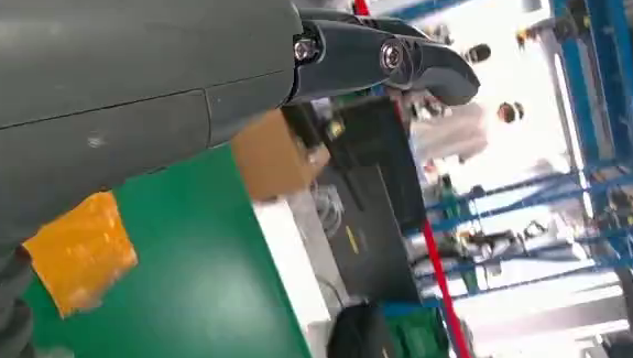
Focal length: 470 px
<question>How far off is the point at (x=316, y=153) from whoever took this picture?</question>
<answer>approx. 87.4 cm</answer>
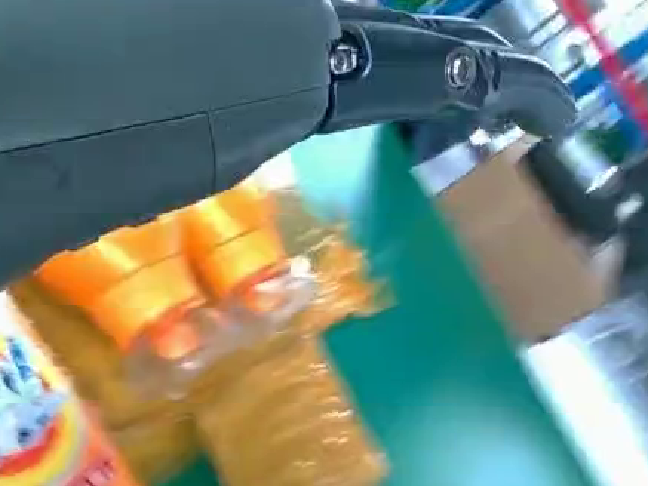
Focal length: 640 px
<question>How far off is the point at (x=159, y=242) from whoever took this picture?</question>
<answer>approx. 34.4 cm</answer>
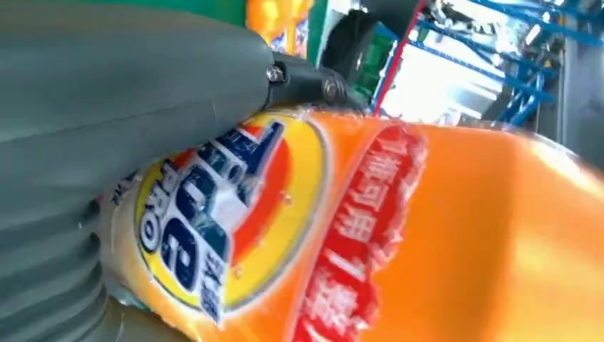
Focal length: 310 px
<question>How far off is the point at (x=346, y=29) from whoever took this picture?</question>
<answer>approx. 92.9 cm</answer>
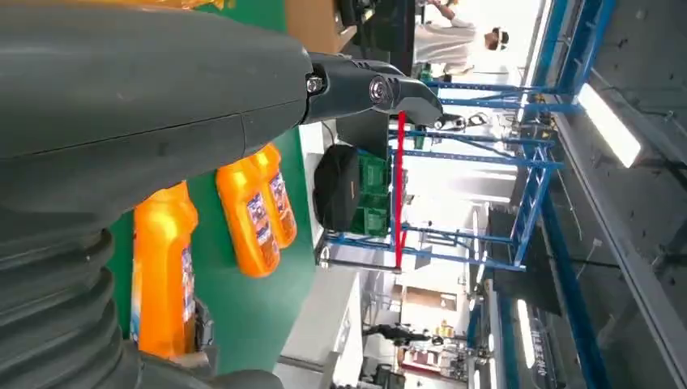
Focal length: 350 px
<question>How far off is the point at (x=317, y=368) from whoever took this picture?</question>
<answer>approx. 162.8 cm</answer>
